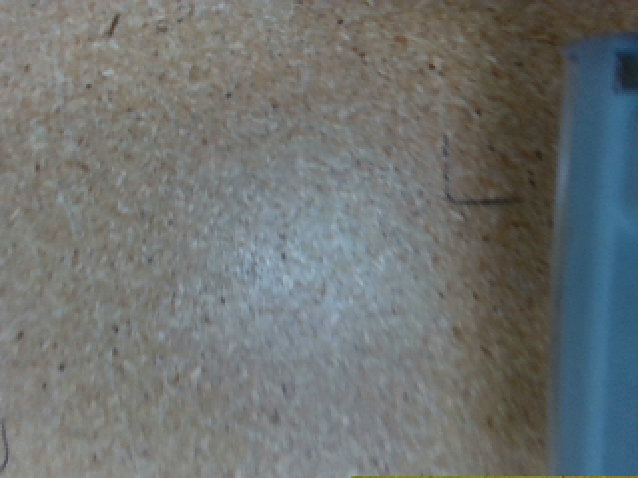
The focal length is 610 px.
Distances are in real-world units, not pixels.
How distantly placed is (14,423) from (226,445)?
0.173 feet

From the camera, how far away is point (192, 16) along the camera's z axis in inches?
5.42

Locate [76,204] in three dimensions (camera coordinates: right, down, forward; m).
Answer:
(-0.059, -0.008, 0.144)

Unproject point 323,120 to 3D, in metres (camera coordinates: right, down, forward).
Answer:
(-0.001, -0.027, 0.140)

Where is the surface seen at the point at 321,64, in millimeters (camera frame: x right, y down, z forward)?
(-1, -39, 139)

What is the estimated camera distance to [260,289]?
0.146 meters

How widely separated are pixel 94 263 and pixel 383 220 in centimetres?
6.9

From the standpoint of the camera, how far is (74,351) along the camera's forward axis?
0.149 meters

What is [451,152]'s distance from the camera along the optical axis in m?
0.141

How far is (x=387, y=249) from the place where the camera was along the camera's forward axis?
0.144 meters

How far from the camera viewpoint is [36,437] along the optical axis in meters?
0.152

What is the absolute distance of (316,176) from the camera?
0.466ft

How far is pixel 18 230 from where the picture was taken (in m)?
0.145

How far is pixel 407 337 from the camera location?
14.7 cm

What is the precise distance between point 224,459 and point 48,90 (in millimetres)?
97

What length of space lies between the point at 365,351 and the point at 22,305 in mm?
83

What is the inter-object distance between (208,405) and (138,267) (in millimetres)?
38
